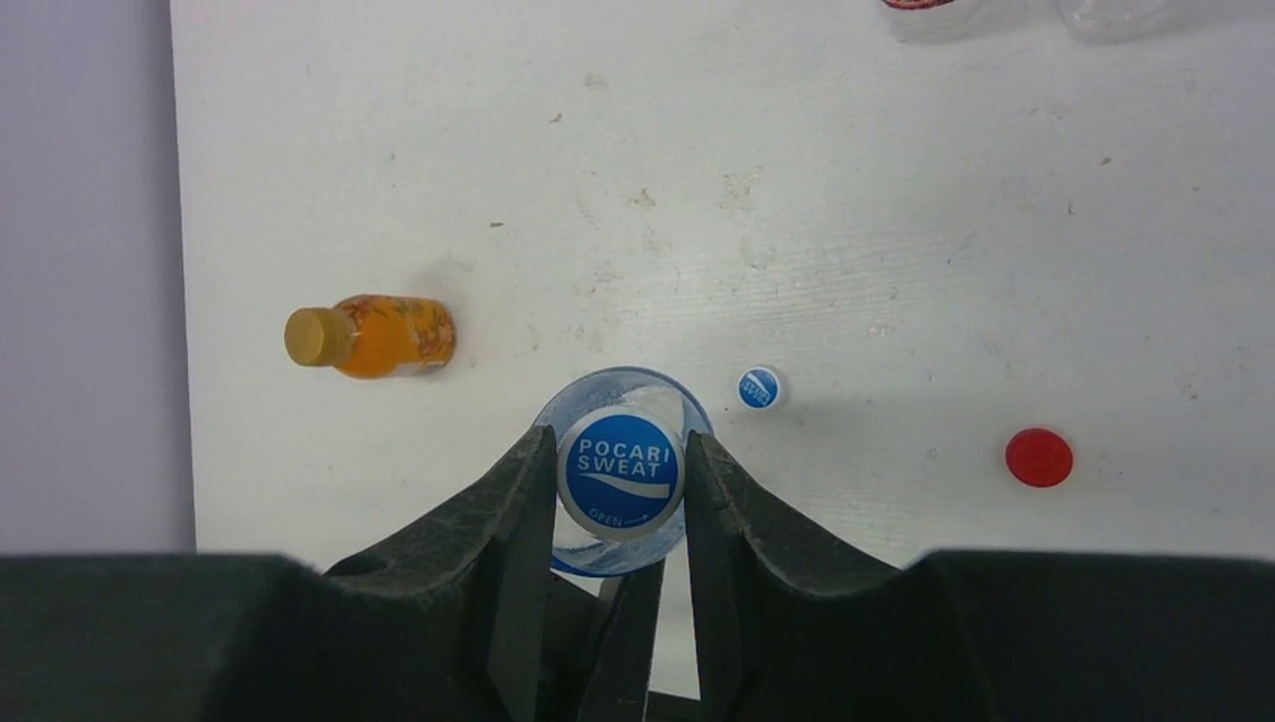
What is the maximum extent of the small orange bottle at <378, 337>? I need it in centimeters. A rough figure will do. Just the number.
12
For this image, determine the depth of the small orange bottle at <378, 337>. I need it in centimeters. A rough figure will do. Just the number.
46
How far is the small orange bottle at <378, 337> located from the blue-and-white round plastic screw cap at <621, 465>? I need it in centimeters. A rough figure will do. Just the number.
37
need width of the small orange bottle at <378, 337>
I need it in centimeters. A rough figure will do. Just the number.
6
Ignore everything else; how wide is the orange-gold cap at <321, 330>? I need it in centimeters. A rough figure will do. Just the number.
4
